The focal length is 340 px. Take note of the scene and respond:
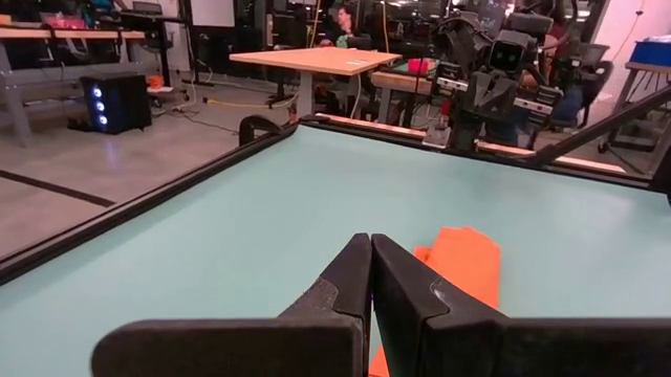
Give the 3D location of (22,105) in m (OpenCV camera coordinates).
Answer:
(-2.623, -0.715, 2.790)

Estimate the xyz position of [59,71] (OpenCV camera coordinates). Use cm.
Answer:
(-242.8, -104.1, 291.9)

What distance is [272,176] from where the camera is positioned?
2.002 feet

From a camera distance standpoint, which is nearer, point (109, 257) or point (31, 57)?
point (109, 257)

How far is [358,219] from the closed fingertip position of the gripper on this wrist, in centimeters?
38.8

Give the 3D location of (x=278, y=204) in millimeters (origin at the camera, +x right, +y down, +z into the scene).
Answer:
(-91, 21, 517)

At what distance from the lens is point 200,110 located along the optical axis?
12.890ft

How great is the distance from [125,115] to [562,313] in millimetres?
3770

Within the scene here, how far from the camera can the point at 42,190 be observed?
86.61 inches

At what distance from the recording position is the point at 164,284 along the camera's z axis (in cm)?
34.0

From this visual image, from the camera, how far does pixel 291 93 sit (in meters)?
4.25

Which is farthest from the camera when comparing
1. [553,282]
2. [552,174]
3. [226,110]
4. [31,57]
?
[226,110]

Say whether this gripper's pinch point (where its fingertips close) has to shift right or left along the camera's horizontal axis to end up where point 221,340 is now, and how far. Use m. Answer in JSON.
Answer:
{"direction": "left", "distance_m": 0.022}

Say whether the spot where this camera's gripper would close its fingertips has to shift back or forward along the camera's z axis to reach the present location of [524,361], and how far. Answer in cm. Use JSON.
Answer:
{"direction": "back", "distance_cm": 7.3}

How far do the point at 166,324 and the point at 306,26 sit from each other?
3.83 metres

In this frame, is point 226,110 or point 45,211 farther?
point 226,110

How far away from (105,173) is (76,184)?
218mm

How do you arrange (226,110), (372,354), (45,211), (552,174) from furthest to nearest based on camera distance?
(226,110) > (45,211) > (552,174) > (372,354)

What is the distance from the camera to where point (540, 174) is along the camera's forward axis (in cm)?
72.6

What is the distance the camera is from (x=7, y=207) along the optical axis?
1974mm

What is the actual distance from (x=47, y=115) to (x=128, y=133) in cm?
75.8

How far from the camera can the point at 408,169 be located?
694 millimetres

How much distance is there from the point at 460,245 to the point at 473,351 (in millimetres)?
380

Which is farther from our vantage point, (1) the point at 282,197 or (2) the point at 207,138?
(2) the point at 207,138

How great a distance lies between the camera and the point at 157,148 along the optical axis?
298.2cm

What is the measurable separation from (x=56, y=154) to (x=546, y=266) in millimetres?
3430

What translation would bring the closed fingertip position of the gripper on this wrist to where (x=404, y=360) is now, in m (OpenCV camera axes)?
(0.004, 0.017, -0.038)
